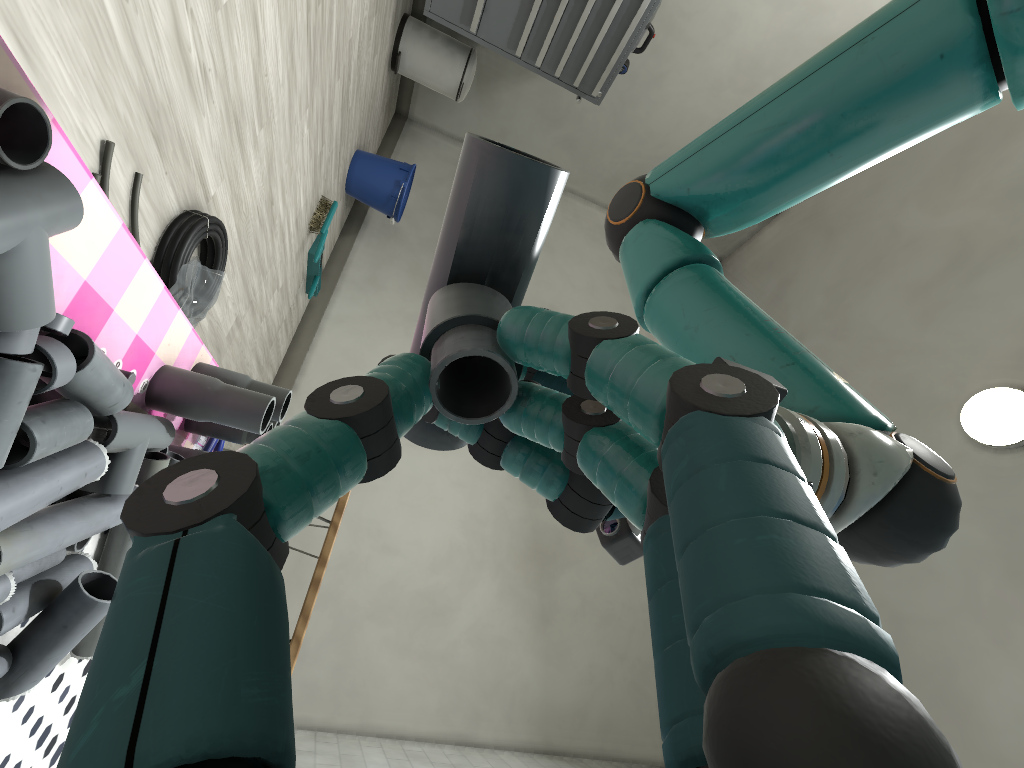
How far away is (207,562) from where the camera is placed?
0.063 m

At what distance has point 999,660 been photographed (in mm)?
1461

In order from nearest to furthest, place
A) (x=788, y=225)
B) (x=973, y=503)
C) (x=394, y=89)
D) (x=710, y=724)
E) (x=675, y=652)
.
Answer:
(x=710, y=724), (x=675, y=652), (x=973, y=503), (x=394, y=89), (x=788, y=225)

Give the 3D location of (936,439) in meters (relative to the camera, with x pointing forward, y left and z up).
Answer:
(1.806, -1.671, -0.218)

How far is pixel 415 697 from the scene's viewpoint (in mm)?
1713

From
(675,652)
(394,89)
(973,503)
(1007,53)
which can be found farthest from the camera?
(394,89)

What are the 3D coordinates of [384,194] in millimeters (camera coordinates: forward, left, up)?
(2106, 585, 870)

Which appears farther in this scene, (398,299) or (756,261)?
(756,261)

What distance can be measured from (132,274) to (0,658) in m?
0.222

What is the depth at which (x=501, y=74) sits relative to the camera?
2.531 meters

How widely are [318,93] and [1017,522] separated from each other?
2611 mm

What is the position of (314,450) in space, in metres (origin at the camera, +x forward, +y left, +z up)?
(0.089, 0.038, -0.013)

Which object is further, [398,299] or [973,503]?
[398,299]

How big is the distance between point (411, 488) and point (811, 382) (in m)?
1.893

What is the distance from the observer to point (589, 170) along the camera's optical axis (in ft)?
9.733

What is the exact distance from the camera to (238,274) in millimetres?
1202

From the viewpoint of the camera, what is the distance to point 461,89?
2.259 meters

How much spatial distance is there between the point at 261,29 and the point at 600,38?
4.772ft

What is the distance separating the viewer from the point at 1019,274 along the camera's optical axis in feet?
5.635

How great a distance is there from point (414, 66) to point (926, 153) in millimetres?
2500

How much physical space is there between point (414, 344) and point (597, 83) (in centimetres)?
233.7

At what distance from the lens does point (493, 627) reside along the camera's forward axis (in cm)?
190.5

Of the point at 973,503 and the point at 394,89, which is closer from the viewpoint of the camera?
the point at 973,503
